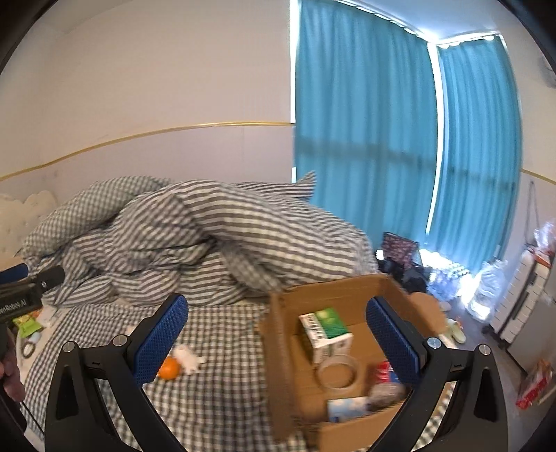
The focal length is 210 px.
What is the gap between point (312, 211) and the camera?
0.562m

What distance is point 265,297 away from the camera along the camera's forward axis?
606 mm

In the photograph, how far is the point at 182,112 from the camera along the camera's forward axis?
112.0 centimetres

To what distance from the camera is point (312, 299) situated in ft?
1.384

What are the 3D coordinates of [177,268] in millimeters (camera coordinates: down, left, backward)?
(100, 286, -557)

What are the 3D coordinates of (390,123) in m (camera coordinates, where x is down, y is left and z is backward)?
(-0.922, -0.953, -1.465)

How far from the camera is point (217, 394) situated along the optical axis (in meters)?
0.318

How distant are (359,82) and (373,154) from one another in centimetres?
60.8

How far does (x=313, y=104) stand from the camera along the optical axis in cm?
130.7

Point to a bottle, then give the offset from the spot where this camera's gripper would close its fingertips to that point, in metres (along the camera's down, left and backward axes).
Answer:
(386,382), offset (0.224, -0.187, -0.141)

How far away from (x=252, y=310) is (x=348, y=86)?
1.614m

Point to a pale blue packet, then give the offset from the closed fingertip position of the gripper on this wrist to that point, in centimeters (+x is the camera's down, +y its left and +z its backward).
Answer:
(348, 407), offset (26.4, -12.0, -13.6)

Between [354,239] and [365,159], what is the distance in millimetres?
1323

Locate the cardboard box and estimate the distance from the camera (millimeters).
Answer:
(278, 351), 291 millimeters

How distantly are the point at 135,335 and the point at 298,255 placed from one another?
360 mm

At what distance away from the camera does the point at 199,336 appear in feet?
1.532

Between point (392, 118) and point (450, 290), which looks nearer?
point (450, 290)

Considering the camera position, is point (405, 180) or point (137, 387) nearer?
point (137, 387)

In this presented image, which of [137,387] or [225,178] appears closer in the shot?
[137,387]

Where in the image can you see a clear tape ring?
(337, 374)

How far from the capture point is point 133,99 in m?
0.990
